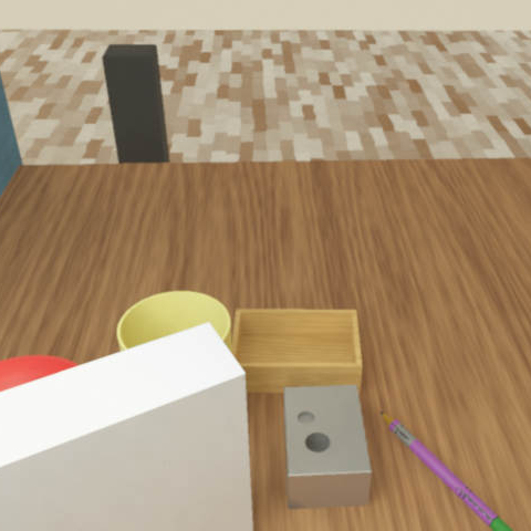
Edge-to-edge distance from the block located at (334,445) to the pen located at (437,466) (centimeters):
2.0 centimetres
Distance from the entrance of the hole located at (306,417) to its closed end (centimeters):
0.4 centimetres
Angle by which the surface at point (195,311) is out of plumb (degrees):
1 degree
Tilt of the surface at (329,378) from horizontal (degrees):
90 degrees
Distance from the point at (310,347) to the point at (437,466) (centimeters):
16.2 centimetres
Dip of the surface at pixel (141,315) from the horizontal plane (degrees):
90 degrees
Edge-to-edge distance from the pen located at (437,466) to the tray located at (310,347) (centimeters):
2.9 centimetres
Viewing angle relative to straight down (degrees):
55 degrees
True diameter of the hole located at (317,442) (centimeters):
1.8 centimetres
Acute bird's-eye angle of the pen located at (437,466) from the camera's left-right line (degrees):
58 degrees
